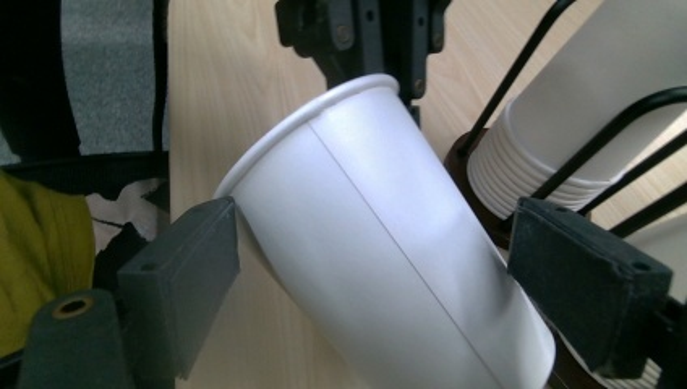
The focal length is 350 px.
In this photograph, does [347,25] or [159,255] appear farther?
[347,25]

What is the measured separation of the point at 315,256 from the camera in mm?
94

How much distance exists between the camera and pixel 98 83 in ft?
3.563

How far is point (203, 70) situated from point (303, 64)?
0.276 feet

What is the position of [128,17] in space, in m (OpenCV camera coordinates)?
(-0.789, -0.653, 1.288)

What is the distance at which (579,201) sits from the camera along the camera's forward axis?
7.92 inches

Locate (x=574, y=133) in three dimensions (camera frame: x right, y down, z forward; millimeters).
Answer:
(115, -30, 174)

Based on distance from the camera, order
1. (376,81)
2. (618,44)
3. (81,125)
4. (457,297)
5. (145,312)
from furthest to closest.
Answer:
(81,125), (618,44), (376,81), (457,297), (145,312)

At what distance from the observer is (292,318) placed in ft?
0.609

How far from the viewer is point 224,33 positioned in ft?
1.048

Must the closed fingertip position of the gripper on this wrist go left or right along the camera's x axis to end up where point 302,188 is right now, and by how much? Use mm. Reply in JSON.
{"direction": "left", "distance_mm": 20}

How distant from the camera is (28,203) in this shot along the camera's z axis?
0.804ft

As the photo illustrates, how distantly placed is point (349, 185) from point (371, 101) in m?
0.026

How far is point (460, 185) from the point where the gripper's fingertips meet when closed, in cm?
15.0

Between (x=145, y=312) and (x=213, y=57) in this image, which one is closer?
(x=145, y=312)

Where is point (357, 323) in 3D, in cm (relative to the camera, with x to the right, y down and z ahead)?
(0.4, 3.7, 10.0)

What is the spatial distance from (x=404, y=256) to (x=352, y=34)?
0.069m

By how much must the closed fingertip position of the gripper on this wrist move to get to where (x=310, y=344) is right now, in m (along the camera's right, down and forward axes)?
(-0.026, 0.070, 0.067)

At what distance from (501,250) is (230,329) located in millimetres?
172

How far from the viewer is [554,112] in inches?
7.04

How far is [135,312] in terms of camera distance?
0.199 feet

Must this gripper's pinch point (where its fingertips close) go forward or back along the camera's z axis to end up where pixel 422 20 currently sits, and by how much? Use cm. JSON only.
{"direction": "forward", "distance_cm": 2.1}

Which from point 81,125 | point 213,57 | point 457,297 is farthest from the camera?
point 81,125

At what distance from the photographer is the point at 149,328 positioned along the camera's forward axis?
0.061 meters

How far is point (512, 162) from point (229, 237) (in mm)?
175
